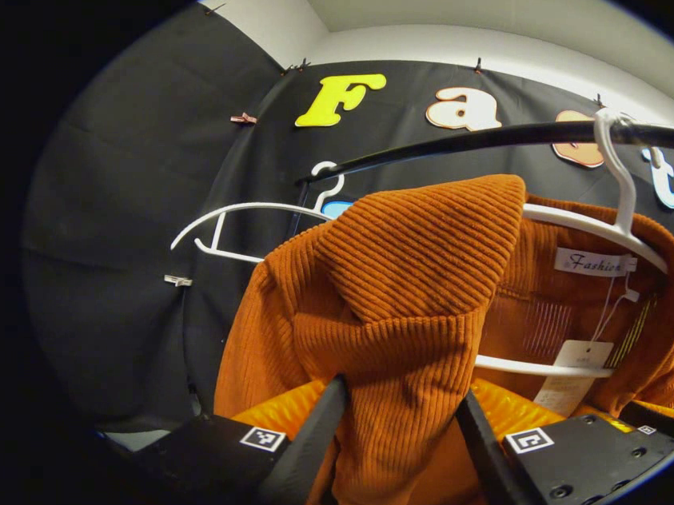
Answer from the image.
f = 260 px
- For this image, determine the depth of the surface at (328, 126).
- 788mm
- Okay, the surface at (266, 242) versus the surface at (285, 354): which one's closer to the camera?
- the surface at (285, 354)
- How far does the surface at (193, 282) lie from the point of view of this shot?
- 892mm
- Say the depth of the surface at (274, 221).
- 826mm
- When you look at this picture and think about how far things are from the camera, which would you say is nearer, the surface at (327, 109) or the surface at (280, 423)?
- the surface at (280, 423)
